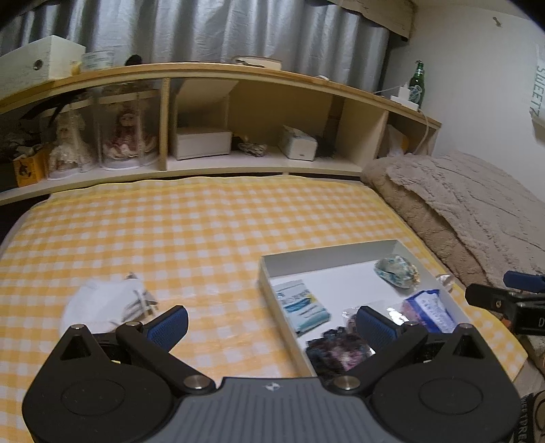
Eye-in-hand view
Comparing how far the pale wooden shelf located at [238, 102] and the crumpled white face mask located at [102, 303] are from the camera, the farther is the pale wooden shelf.
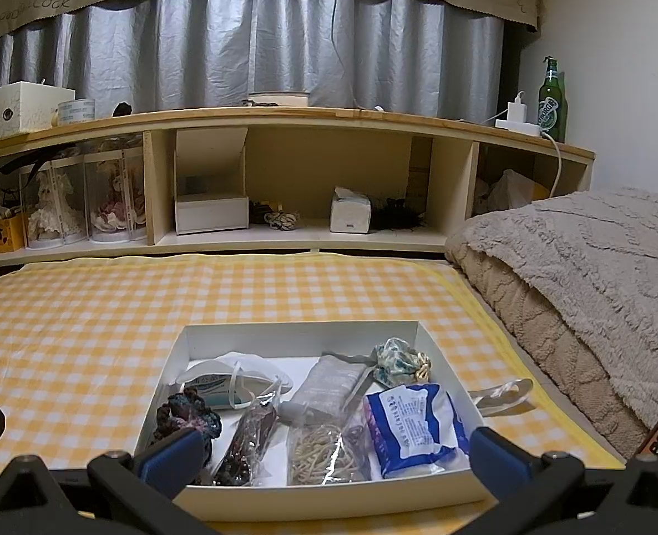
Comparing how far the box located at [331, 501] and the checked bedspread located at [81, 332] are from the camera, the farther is the checked bedspread.
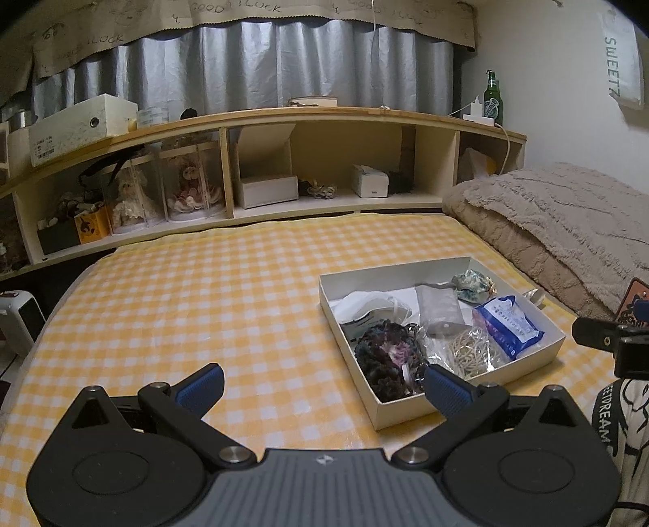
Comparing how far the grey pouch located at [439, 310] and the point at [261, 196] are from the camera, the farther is the point at [261, 196].
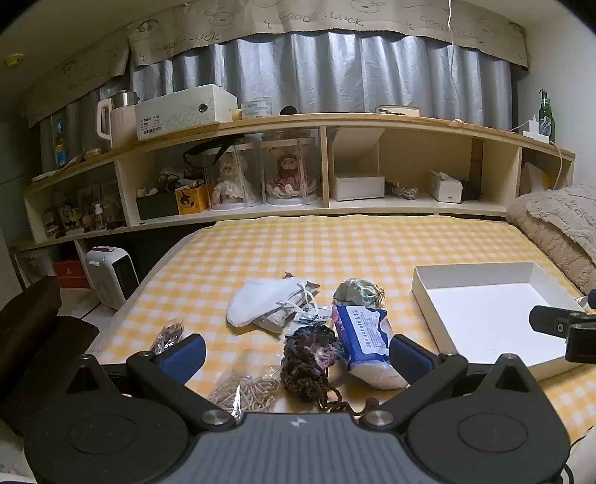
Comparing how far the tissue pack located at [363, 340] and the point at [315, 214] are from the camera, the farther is the point at [315, 214].
